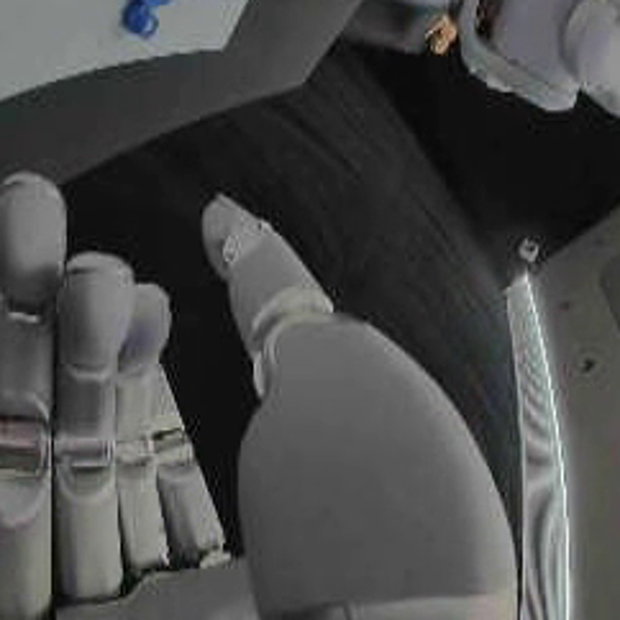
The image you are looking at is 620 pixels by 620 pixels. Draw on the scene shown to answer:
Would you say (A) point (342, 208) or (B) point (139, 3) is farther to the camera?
(A) point (342, 208)

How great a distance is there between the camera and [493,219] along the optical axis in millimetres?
2720

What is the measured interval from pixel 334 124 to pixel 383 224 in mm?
492

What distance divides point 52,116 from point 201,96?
230mm

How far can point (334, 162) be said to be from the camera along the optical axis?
1.584 metres

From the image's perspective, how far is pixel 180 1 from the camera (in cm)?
22.8

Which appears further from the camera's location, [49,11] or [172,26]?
[172,26]

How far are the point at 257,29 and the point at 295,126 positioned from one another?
1.176 meters

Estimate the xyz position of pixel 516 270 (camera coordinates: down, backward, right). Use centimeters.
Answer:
(-30.7, -279.2, 179.1)

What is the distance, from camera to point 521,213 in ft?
8.611

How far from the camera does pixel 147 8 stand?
0.614 feet

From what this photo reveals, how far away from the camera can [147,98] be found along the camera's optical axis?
30.1 centimetres

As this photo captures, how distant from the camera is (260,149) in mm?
1286

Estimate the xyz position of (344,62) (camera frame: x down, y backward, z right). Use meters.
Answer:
(-1.359, -2.219, 0.289)

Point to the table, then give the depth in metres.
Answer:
(372, 183), 1.747 metres

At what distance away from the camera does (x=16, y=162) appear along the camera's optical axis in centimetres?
19.0

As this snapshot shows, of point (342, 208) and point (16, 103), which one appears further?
point (342, 208)

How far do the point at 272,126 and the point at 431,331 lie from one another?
1002 millimetres
